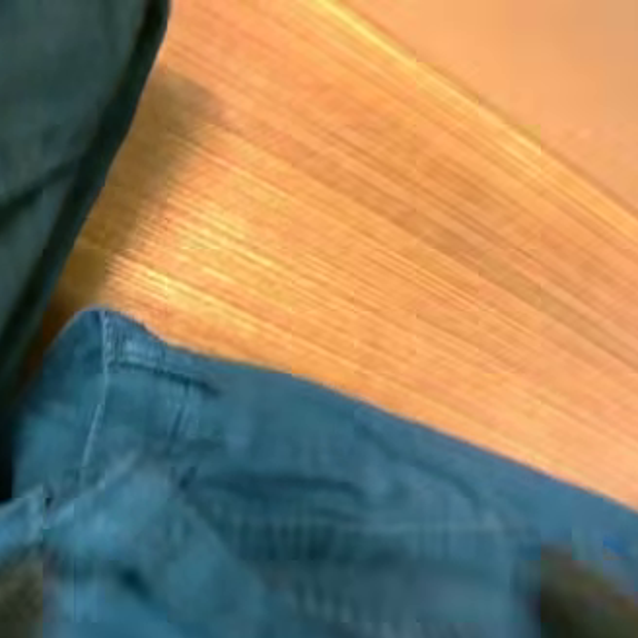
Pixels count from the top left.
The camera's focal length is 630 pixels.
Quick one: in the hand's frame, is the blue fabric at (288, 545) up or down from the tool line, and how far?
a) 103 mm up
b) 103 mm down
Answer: b
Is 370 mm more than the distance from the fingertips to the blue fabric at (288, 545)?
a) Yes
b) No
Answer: a
